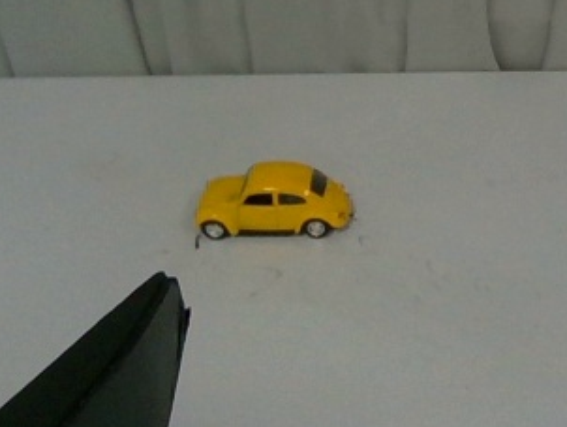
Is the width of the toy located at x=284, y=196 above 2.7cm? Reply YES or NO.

YES

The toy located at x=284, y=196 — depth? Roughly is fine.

It's roughly 0.47m from the lens.

